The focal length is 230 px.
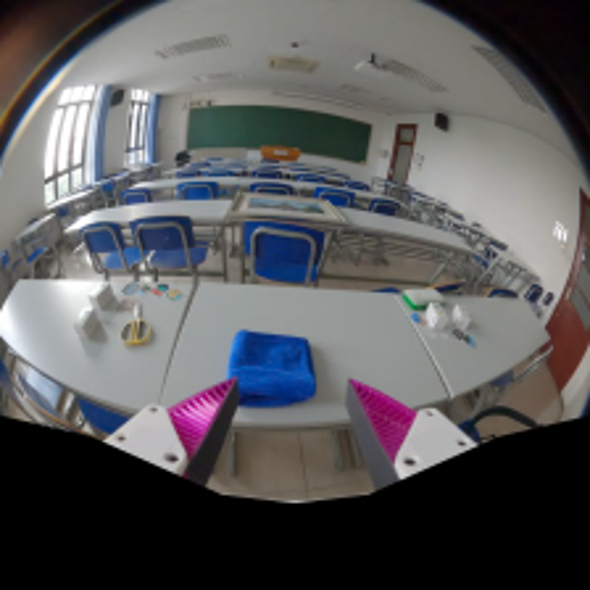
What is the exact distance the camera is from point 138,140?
4.18 m

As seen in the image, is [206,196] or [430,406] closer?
[430,406]

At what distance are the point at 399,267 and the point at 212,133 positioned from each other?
6202 millimetres

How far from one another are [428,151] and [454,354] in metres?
5.95

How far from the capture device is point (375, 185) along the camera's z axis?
18.213ft

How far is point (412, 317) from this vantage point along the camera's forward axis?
624 millimetres

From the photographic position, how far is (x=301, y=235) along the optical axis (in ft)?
3.30

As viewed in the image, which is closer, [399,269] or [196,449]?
[196,449]

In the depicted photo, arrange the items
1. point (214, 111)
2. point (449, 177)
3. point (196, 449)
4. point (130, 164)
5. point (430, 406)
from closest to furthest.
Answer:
1. point (196, 449)
2. point (430, 406)
3. point (449, 177)
4. point (130, 164)
5. point (214, 111)

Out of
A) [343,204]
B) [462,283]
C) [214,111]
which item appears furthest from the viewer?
[214,111]

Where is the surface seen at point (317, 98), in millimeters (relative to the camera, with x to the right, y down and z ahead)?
(644, -5708, 4844)

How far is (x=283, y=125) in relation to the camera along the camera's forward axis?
535.5cm

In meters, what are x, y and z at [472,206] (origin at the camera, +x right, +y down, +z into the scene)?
(3.489, -1.718, 3.240)

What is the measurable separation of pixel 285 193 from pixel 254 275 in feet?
3.24

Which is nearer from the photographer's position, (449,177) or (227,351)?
(227,351)

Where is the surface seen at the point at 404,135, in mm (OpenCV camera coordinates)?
(3180, -4626, 4934)

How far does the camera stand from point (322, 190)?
76.16 inches

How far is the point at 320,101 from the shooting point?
4983mm

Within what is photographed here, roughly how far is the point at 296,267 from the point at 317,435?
904mm

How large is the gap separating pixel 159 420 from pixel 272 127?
23.686ft

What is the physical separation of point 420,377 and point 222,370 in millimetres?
431

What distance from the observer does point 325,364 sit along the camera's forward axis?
1.506 ft

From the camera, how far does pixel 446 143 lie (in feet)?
11.39
